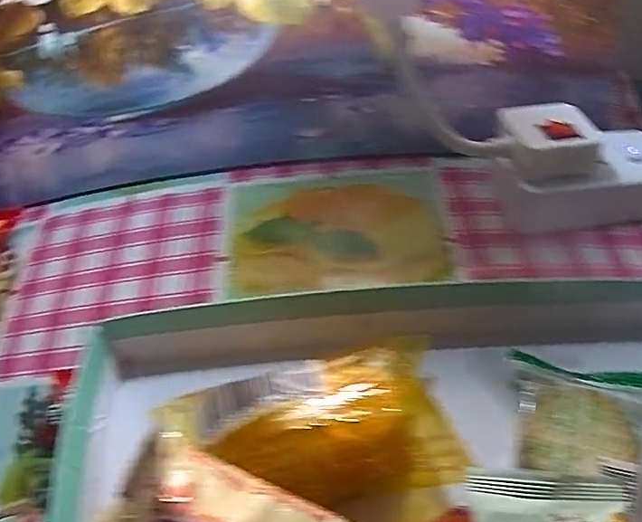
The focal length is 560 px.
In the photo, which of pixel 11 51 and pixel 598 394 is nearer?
pixel 598 394

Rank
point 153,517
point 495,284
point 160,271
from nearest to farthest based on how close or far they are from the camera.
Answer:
point 153,517, point 495,284, point 160,271

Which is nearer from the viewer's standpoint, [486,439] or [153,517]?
[153,517]

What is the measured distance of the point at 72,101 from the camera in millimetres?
312

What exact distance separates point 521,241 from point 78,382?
0.227 m

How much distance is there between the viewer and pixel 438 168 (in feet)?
1.074

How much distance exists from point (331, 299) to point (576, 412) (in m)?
0.108

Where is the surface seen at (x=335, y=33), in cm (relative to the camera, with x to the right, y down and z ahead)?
(0.9, -12.9, 29.5)

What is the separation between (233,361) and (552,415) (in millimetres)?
137

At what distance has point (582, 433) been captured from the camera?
0.183m

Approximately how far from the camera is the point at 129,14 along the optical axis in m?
0.285

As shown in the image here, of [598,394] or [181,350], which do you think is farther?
[181,350]

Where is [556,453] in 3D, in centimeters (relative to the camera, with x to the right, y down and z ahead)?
(8.6, 6.5, 17.9)

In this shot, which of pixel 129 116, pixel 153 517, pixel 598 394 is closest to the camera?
pixel 153 517

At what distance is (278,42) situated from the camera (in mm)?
298

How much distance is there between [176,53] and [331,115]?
0.096 metres

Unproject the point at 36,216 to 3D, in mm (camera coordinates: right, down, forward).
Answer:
(-188, -39, 341)

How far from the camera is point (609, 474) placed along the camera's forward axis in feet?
0.565

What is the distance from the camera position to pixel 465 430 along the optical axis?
0.212 meters

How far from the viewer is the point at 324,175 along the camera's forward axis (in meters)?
0.330

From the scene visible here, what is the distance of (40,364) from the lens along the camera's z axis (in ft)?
0.843

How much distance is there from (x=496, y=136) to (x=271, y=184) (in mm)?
138

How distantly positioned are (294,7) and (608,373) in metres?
0.241
